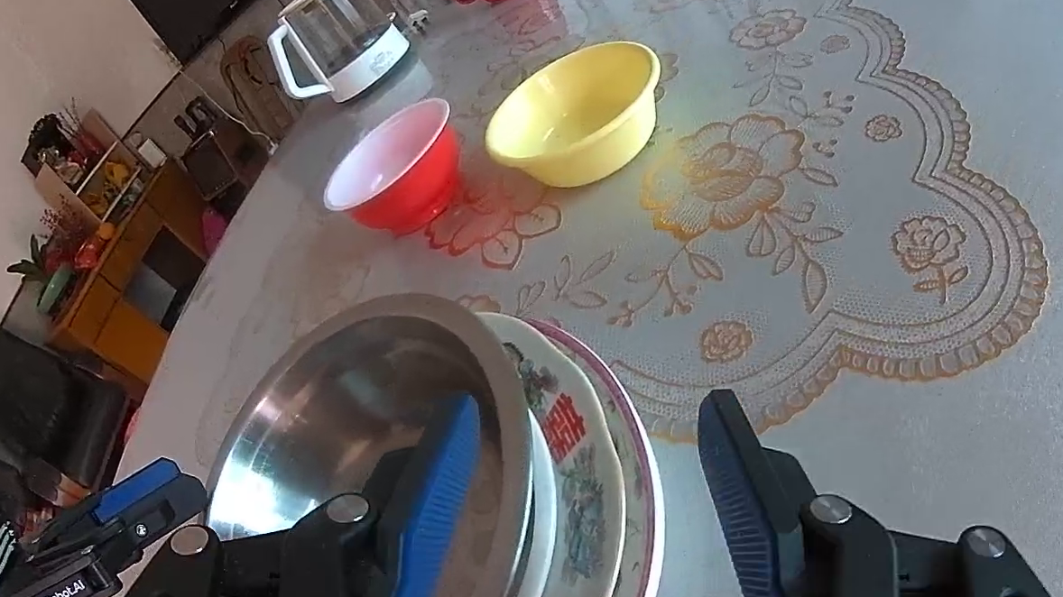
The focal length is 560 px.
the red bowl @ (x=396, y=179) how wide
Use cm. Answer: 9.2cm
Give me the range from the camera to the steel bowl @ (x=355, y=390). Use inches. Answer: 9.0in
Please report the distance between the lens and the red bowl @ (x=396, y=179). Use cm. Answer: 34.1cm
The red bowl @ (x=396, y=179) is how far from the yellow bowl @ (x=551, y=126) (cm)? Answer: 11.0cm
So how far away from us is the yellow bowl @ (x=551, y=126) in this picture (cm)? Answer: 37.1cm
